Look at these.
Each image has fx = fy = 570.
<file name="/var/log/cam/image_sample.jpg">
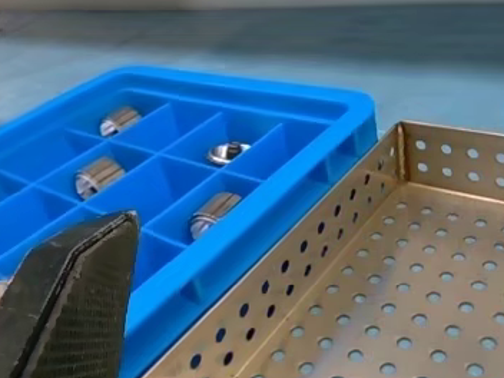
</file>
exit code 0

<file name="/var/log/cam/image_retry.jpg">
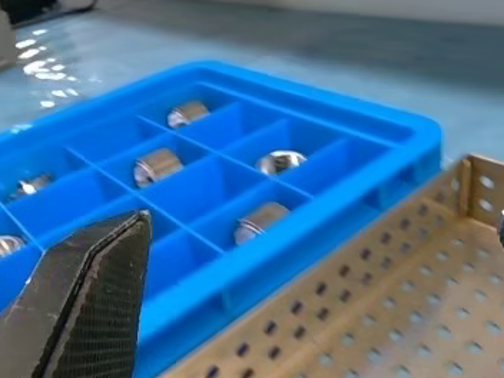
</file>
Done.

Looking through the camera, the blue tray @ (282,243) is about 8.7 inches away.
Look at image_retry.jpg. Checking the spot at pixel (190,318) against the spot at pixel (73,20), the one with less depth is the spot at pixel (190,318).
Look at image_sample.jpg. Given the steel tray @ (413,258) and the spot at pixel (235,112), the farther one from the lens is the spot at pixel (235,112).
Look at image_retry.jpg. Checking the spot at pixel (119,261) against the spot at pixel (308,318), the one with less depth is the spot at pixel (119,261).
